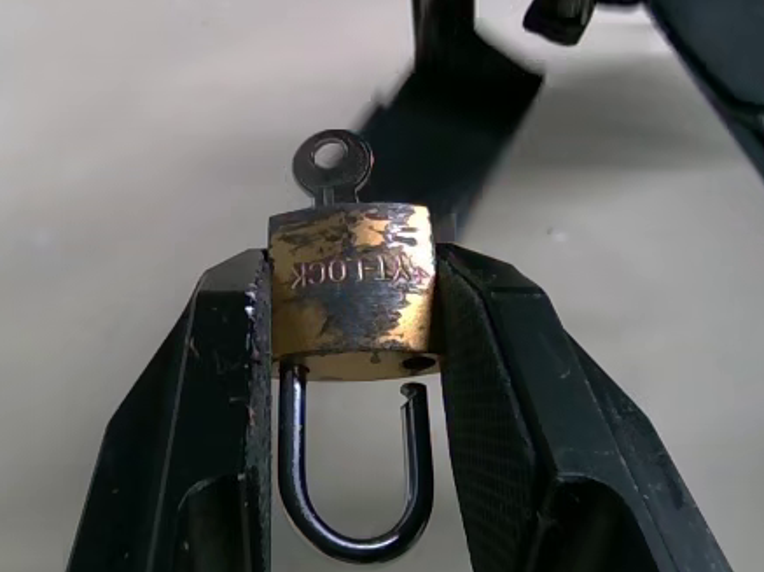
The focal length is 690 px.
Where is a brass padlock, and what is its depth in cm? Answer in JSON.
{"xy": [350, 261], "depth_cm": 9.3}
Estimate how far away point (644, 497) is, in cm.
5.8
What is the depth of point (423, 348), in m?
0.089
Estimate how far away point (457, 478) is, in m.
0.084
